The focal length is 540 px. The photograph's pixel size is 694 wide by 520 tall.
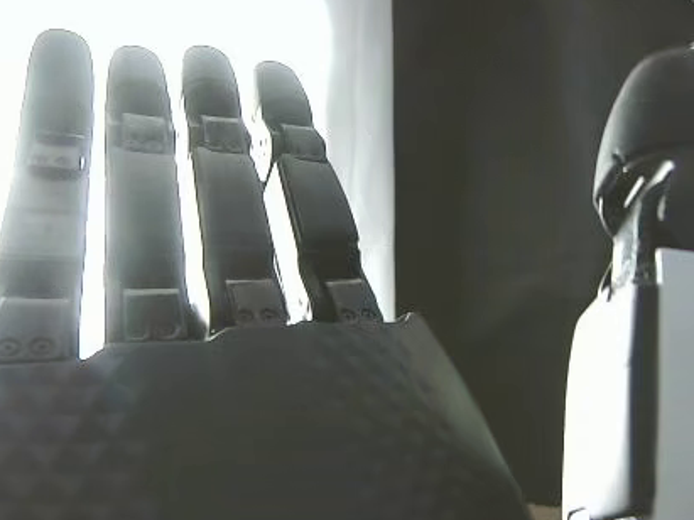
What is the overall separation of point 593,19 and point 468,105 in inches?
8.12

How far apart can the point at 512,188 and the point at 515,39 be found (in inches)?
8.30

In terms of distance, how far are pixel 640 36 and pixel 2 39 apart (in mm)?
752

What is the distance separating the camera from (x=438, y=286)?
0.782 metres

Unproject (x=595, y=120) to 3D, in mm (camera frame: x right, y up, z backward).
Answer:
(344, 193, -726)

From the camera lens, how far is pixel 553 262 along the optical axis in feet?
2.489

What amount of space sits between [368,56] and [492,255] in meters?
0.327

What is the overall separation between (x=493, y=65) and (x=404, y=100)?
141 mm

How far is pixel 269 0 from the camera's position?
55.5 cm

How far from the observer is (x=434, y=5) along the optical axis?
2.374 ft

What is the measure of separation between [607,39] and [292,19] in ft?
1.449

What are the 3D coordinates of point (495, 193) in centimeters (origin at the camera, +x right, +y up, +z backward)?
(21.1, 9.5, -75.8)

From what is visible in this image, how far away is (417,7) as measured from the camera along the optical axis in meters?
0.703

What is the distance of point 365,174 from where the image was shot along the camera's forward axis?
0.680m

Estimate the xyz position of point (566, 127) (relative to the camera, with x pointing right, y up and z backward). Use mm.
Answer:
(307, 186, -736)

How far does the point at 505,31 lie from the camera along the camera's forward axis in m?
0.741

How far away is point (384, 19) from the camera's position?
645mm

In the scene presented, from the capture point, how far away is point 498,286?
77.2cm
